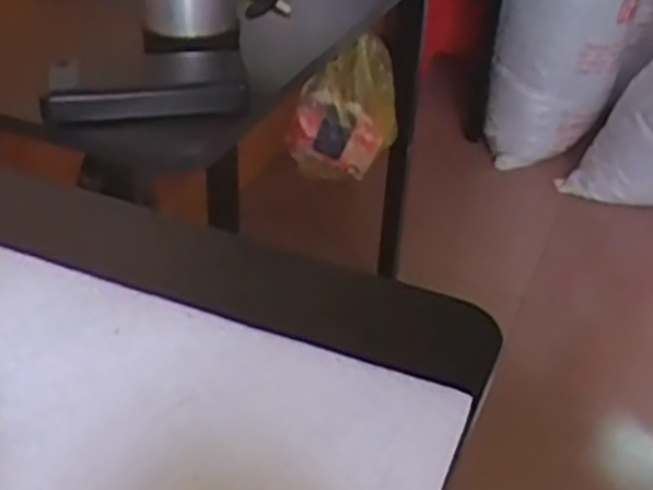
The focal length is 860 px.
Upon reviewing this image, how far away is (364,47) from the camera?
120.9 cm

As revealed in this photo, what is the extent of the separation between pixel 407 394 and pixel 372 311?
104 millimetres

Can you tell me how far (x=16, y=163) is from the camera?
65.5 centimetres

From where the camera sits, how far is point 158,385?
1.315ft

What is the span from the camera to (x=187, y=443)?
37.2 cm

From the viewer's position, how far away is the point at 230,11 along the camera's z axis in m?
0.735

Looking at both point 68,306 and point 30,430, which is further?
point 68,306

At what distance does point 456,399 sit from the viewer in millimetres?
405

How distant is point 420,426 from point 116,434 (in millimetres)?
136

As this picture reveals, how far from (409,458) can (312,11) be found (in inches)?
31.05

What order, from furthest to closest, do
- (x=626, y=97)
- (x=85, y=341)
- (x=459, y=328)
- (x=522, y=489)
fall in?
1. (x=522, y=489)
2. (x=626, y=97)
3. (x=459, y=328)
4. (x=85, y=341)

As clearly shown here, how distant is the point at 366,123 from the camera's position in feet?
4.158

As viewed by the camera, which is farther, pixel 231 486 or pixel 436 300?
pixel 436 300

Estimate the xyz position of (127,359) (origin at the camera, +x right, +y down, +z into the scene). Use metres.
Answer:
(-0.096, 0.055, 0.413)

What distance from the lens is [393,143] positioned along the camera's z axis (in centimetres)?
131.3

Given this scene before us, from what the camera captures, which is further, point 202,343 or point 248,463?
point 202,343

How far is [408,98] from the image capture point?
1.357m

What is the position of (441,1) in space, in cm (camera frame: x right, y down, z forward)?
(25.3, -53.7, 190.4)

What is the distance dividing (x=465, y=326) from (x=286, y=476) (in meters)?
0.156

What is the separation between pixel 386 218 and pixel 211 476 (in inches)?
40.41

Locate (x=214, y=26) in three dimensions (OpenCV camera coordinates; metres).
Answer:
(-0.095, -0.186, 0.731)

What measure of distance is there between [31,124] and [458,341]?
0.357m

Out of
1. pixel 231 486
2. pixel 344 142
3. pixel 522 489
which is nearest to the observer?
pixel 231 486
